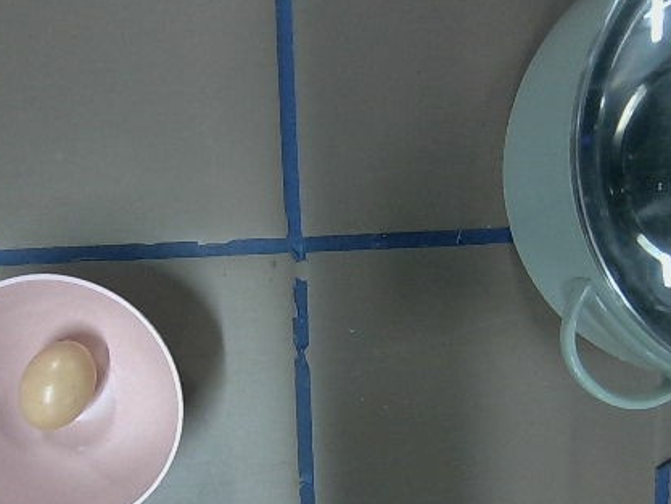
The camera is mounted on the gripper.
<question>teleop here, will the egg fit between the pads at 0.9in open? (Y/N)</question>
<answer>N</answer>
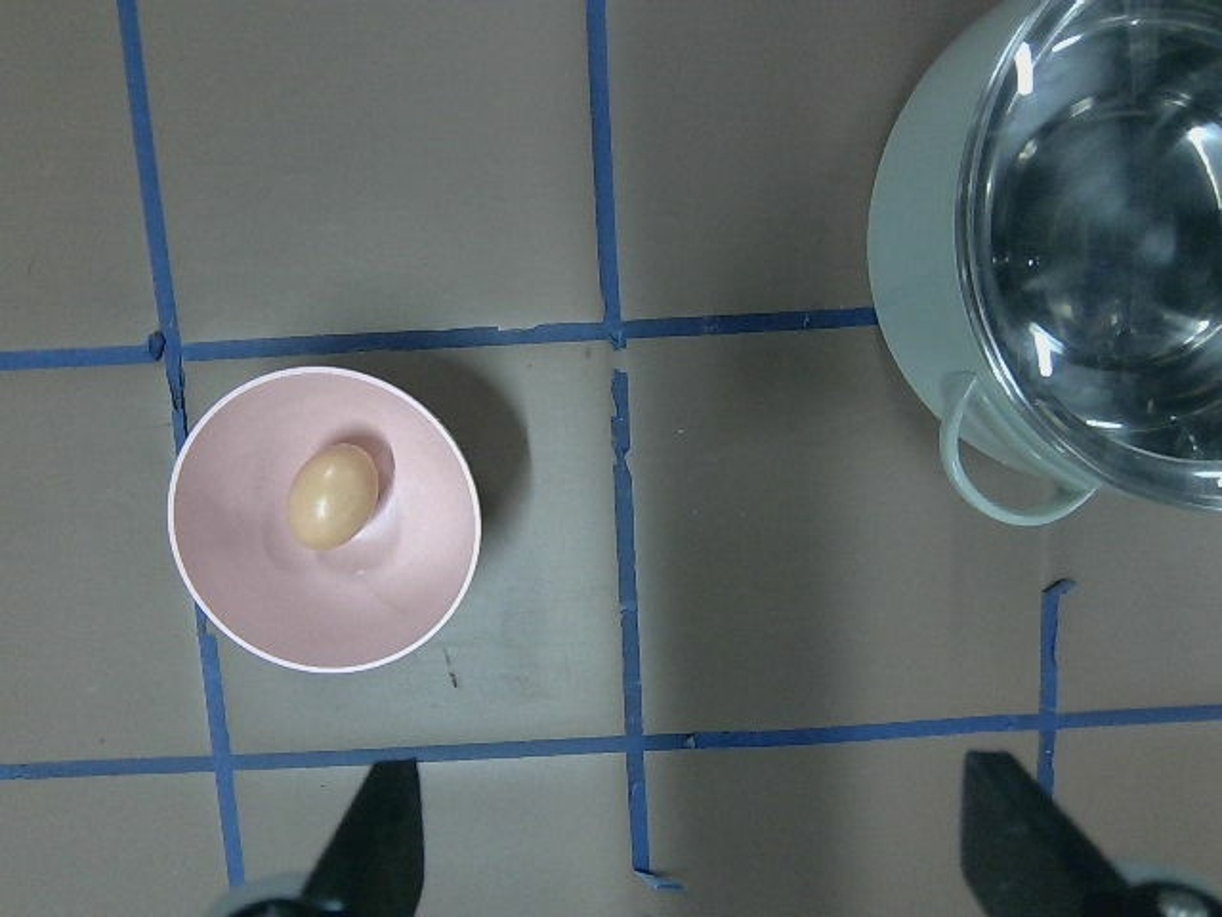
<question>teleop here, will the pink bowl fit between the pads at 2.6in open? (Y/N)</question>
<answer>N</answer>
